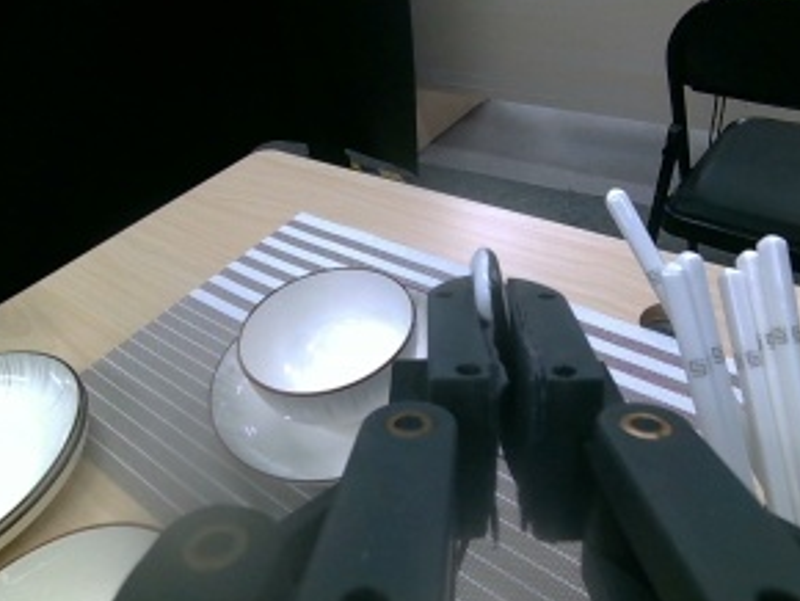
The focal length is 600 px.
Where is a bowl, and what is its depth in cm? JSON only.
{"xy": [326, 329], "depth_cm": 41.5}
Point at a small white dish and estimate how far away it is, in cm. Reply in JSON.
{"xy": [59, 585], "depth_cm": 26.5}
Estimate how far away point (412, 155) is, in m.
1.65
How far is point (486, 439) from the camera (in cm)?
8.0
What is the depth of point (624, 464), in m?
0.06
